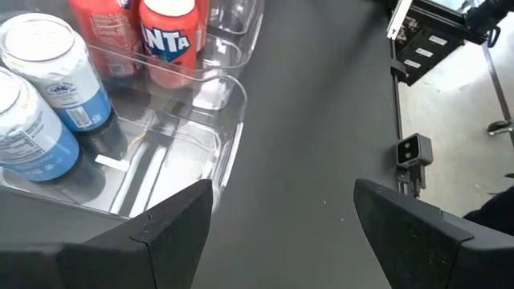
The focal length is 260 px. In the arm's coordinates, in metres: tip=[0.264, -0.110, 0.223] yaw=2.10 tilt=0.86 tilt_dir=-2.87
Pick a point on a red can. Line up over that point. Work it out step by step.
Red can: pixel (108, 17)
Spot straight below the gripper: (211, 249)
Error right in the image: about -0.142 m
Error up in the image: about 0.214 m
Image right, in the arm's axes = (cos(yaw), sin(yaw)) = (cos(2.10), sin(2.10)) = (-0.505, 0.863)
Image up, in the arm's axes = (-sin(yaw), cos(yaw)) = (-0.863, -0.505)
Move = error right * image right + error up * image up = -0.142 * (-0.505, 0.863) + 0.214 * (-0.863, -0.505) = (-0.113, -0.231) m
New position = tip + move = (0.264, -0.110) + (-0.113, -0.231) = (0.151, -0.341) m
Distance to move = sqrt((-0.113)^2 + (-0.231)^2) = 0.257 m
Lined up before moving (within 0.02 m)? 0.257 >= 0.02, so no
